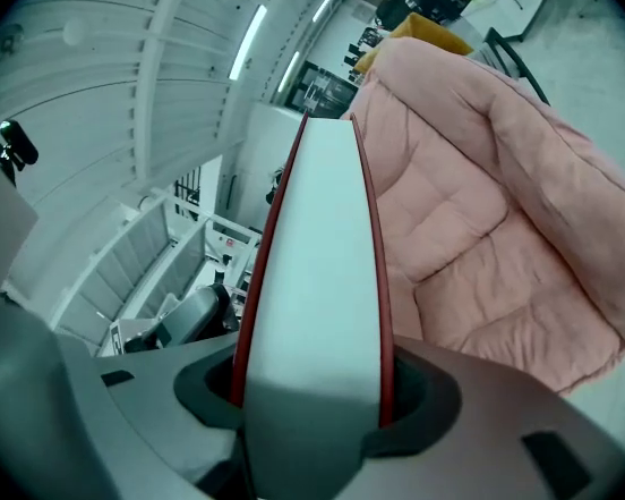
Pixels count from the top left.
Estimate the real-world distance between the pale page block seen at (311,290) and the spot at (292,162). -> Roughly 8.7 centimeters in a straight line.
Check whether the distance from the camera to the spot at (254,210) is below 400 centimeters. True or false? -> false
Depth to the spot at (277,226), please. -> The camera is 9.4 centimeters from the spot at (277,226).
Please determine whether the pale page block seen at (311,290) is closer to the camera than the spot at (250,252). True or false? -> true
For this image, determine the depth of the spot at (212,141). -> The depth is 286.0 centimeters.
Estimate how far from the lens the spot at (292,162) is. -> I'd estimate 11.0 centimeters.
